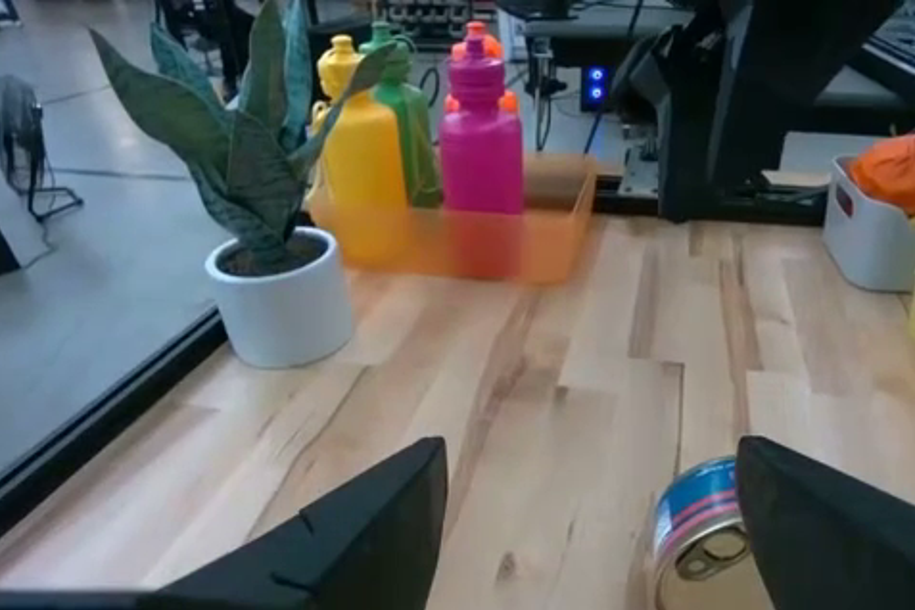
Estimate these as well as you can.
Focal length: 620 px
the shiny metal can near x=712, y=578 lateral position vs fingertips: 6 centimetres right
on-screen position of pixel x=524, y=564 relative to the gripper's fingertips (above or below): below
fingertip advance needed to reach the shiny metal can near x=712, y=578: 11 centimetres
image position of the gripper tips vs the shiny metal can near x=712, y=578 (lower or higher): higher
